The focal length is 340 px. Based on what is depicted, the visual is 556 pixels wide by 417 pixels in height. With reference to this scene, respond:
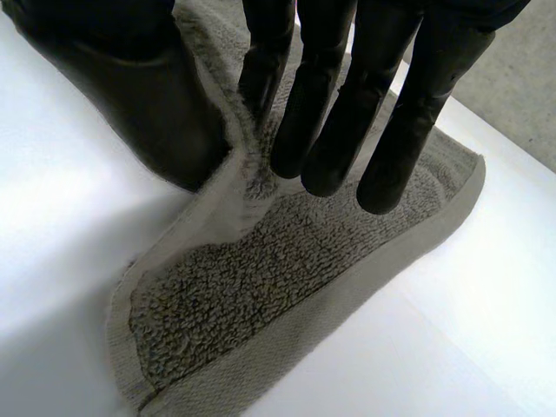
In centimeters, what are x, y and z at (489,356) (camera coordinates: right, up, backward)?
(14.6, -10.3, -23.1)

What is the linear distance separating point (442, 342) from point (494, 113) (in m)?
0.512

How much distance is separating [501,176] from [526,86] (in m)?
0.242

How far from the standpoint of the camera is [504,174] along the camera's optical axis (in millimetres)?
428

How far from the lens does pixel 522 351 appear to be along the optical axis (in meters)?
0.243

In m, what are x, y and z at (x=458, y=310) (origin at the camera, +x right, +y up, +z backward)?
(0.131, -0.075, -0.242)

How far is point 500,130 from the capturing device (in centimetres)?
58.5

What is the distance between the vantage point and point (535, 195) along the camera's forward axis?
0.419 metres

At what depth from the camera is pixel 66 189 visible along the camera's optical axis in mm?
189

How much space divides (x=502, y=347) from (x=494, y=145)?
36.8 centimetres

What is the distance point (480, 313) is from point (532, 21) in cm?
50.7

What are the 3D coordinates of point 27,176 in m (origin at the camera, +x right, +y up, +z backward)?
(-0.135, 0.016, -0.185)

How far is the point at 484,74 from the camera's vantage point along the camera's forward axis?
57.2 centimetres

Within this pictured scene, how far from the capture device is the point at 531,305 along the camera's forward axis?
0.272 metres

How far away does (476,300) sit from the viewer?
0.833 feet

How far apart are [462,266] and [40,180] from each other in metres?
0.293

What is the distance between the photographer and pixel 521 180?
17.47 inches

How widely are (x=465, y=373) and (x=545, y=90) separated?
1.727 feet
